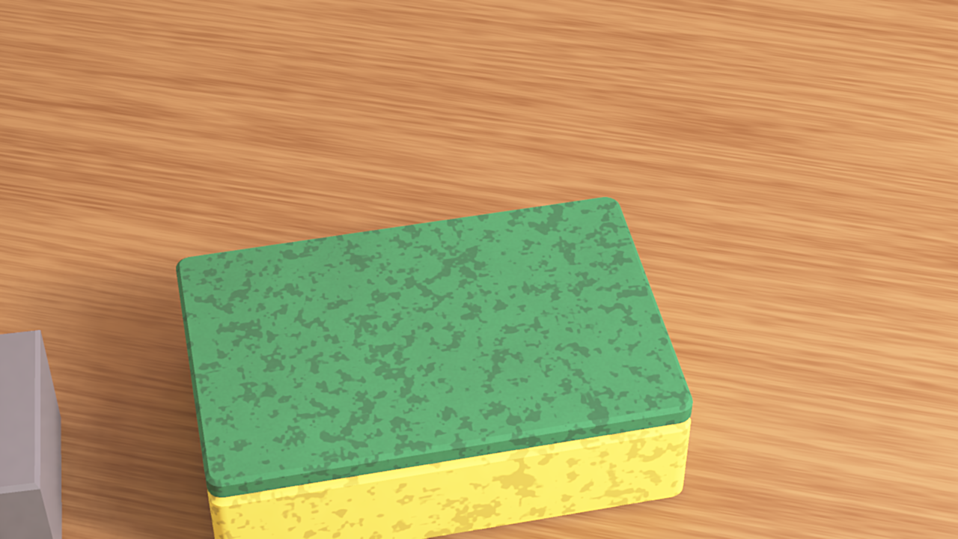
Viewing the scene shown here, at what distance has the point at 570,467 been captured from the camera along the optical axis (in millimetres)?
447

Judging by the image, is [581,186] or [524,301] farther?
[581,186]

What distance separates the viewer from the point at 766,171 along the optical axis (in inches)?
21.50

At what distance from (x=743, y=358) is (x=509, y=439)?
8.7cm

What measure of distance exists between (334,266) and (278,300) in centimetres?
1.7

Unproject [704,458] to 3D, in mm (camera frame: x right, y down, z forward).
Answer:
(55, 46, 474)

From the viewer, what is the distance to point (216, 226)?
0.530 m

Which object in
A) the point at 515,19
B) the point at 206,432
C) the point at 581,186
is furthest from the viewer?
the point at 515,19

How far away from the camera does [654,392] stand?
44.4cm

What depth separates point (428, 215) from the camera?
21.01 inches

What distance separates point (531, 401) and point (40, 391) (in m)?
0.112

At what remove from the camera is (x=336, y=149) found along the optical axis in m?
0.552

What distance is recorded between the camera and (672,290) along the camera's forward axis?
20.24 inches

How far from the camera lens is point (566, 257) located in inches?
18.68

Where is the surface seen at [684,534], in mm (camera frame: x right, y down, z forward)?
(48, 62, 458)

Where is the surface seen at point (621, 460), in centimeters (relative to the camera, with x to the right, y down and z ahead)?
(3.3, 4.4, 44.9)

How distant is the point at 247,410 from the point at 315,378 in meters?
0.018

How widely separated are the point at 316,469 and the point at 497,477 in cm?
4.3

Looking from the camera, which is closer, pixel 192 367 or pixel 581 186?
pixel 192 367

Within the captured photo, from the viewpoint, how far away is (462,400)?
1.452ft

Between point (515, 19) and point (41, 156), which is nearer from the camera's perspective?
point (41, 156)

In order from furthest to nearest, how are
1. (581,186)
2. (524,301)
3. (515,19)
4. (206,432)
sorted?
(515,19) > (581,186) > (524,301) > (206,432)

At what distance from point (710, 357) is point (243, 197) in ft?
0.449
